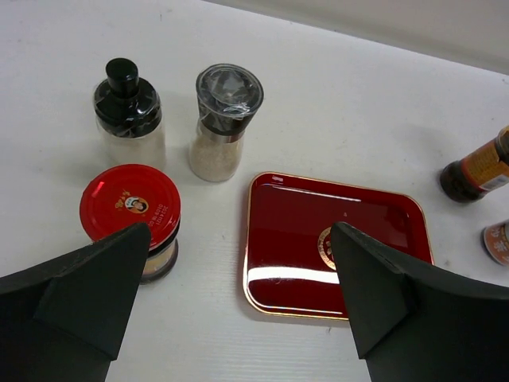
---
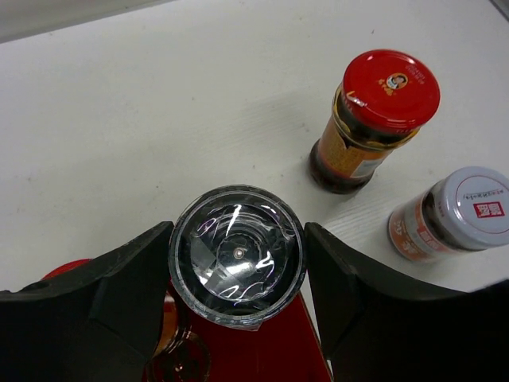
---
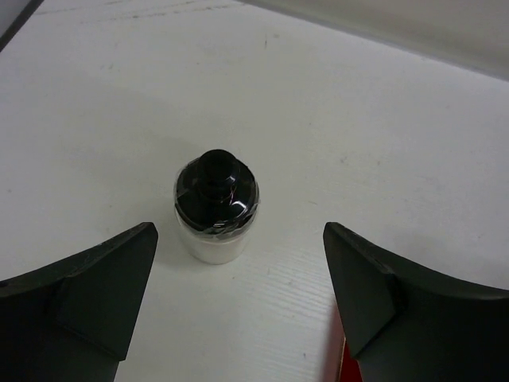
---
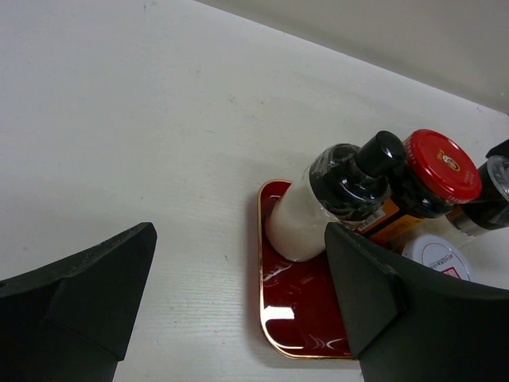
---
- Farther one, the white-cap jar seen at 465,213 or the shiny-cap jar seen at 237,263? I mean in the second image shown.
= white-cap jar
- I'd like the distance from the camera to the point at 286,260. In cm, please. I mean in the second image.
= 13.6
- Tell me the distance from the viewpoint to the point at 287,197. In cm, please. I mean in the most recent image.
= 27.0
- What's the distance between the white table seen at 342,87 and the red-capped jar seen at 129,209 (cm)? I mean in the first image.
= 42.9
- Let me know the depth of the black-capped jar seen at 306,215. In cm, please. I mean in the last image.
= 24.7
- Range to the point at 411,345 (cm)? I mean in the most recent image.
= 7.0
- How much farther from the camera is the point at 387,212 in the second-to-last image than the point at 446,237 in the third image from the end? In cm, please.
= 10.6
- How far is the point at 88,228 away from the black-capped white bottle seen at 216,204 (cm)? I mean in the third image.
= 17.0
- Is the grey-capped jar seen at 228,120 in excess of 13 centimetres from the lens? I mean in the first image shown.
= yep
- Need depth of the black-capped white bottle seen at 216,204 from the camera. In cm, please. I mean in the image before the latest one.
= 19.5
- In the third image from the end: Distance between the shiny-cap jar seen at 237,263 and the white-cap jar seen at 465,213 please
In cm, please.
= 18.2
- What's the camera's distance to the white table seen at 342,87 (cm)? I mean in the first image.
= 51.3
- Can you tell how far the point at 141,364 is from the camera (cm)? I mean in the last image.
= 21.5
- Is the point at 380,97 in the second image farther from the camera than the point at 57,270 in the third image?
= yep
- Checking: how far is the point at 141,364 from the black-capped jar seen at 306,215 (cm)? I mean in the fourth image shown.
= 16.2
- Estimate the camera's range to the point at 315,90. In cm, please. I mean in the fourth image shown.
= 47.2
